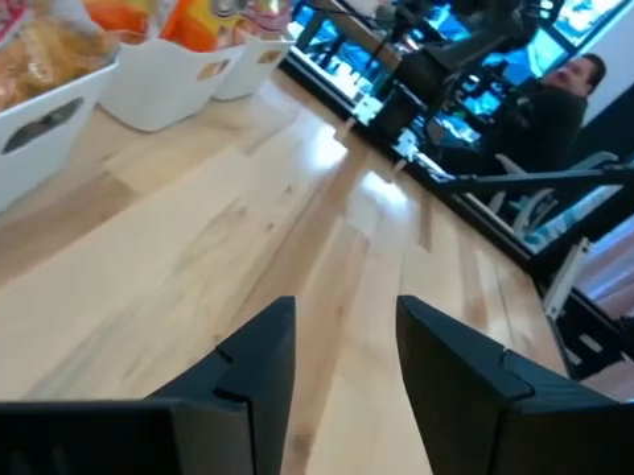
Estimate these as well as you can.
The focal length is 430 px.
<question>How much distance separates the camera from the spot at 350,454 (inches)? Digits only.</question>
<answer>9.6</answer>
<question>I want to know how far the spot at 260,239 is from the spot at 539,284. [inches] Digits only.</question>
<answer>22.7</answer>
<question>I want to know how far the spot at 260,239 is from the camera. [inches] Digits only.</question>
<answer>13.3</answer>
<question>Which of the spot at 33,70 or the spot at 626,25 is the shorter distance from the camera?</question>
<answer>spot at 33,70</answer>
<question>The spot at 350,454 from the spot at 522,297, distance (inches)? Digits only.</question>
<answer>17.7</answer>
